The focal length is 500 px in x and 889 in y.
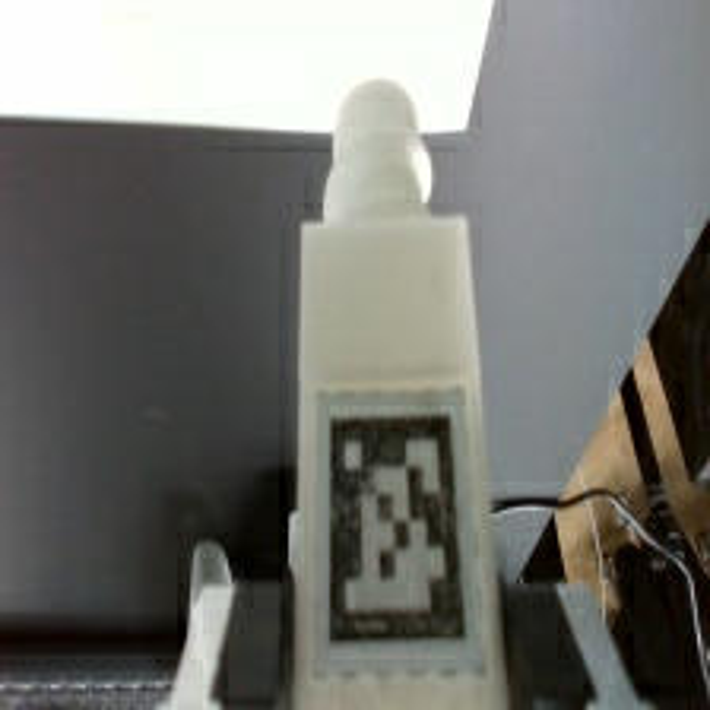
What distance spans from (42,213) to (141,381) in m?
0.076

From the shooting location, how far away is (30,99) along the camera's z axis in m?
0.155

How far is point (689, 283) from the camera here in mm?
1126

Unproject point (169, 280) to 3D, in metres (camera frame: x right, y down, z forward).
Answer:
(-0.092, -0.019, 0.241)

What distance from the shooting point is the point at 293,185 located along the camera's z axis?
0.220 m

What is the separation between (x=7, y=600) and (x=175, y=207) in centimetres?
30.0

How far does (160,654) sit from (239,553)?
0.127 m

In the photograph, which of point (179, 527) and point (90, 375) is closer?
point (90, 375)

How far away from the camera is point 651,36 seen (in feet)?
0.654

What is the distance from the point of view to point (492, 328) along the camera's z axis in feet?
0.915

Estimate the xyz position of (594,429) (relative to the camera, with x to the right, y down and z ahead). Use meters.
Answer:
(0.160, 0.031, 0.343)

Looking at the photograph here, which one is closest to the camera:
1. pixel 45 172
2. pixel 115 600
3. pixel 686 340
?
pixel 45 172

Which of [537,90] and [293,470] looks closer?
[537,90]

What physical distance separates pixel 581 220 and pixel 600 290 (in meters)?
0.038

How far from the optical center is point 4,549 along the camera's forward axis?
0.355m

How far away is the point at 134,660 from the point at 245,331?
0.914 feet

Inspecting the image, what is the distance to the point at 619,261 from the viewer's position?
10.31 inches

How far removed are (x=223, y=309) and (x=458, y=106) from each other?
0.137 meters

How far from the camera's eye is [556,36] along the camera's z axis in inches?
7.71

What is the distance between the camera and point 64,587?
0.391m

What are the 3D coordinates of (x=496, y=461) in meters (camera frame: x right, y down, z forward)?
(0.095, 0.044, 0.352)

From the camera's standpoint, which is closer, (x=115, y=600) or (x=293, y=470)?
(x=293, y=470)

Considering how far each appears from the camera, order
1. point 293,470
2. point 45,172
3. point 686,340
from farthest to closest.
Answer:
point 686,340
point 293,470
point 45,172
